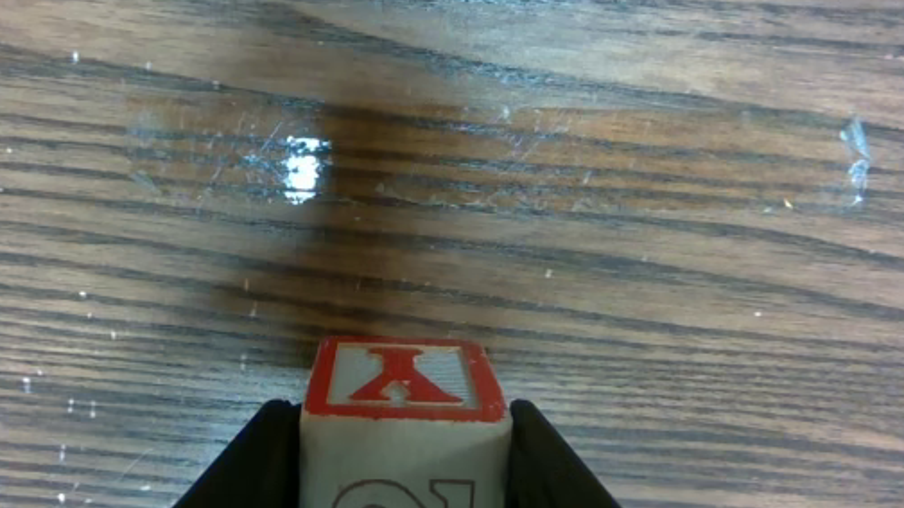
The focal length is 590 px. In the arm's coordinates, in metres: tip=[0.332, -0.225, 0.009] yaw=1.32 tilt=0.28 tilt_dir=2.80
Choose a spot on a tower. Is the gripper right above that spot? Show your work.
Tower: pixel (400, 507)
Going straight down, the gripper lands at: (377, 436)
Offset right in the picture ≈ 0.002 m
Offset up in the picture ≈ 0.000 m
Picture right, in the arm's axes = (cos(yaw), sin(yaw)) = (cos(1.32), sin(1.32)) = (0.248, 0.969)
Picture up, in the arm's axes = (-sin(yaw), cos(yaw)) = (-0.969, 0.248)
Move = offset right × picture right + offset up × picture up = 0.002 × (0.248, 0.969) + 0.000 × (-0.969, 0.248) = (0.000, 0.002) m
New position = tip + move = (0.332, -0.225) + (0.000, 0.002) = (0.332, -0.223) m
Length of the move = √(0.000² + 0.002²) = 0.002 m
Lined up (within 0.02 m)? 0.002 < 0.02, so yes
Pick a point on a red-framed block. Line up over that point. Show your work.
Red-framed block: pixel (402, 379)
Going straight down, the gripper lands at: (377, 436)
Offset right in the picture ≈ 0.003 m
Offset up in the picture ≈ 0.012 m
Picture right, in the arm's axes = (cos(yaw), sin(yaw)) = (cos(1.32), sin(1.32)) = (0.248, 0.969)
Picture up, in the arm's axes = (-sin(yaw), cos(yaw)) = (-0.969, 0.248)
Move = offset right × picture right + offset up × picture up = 0.003 × (0.248, 0.969) + 0.012 × (-0.969, 0.248) = (-0.011, 0.006) m
New position = tip + move = (0.332, -0.225) + (-0.011, 0.006) = (0.321, -0.219) m
Length of the move = √((-0.011)² + 0.006²) = 0.013 m
Lined up before the move (within 0.02 m)? 0.013 < 0.02, so yes
